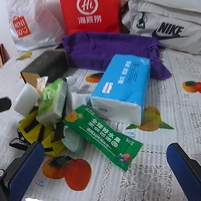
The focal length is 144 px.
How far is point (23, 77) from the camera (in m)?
0.34
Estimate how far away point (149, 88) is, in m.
0.33
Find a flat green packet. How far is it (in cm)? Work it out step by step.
Location: (102, 137)
Edge pixels: (70, 114), (134, 158)
Apparent size = √((134 − 70)² + (158 − 114)²) = 78 px
Physical size ≈ 12.4 cm
Depth = focal length × physical size / apparent size = 144 × 12.4 / 78 = 22.9 cm
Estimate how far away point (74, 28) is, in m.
0.55
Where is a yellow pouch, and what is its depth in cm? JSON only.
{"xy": [37, 131], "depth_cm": 23.8}
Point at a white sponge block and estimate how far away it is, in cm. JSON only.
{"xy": [26, 97], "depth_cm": 23.1}
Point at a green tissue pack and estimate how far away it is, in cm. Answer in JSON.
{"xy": [52, 102], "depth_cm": 21.9}
